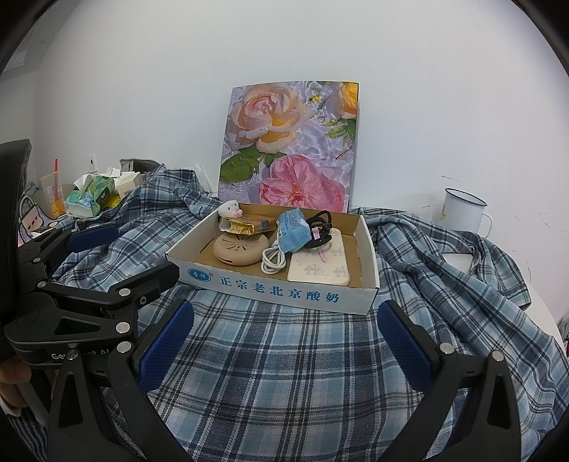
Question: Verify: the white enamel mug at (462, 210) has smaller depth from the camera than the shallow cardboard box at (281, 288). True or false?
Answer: false

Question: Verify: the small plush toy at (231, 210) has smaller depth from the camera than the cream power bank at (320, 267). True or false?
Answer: false

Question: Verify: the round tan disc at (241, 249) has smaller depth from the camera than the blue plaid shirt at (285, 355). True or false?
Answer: false

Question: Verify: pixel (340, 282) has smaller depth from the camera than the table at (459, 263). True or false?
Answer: true

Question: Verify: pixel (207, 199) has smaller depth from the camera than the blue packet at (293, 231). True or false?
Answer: false

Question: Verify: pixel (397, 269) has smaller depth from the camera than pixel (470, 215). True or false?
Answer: true

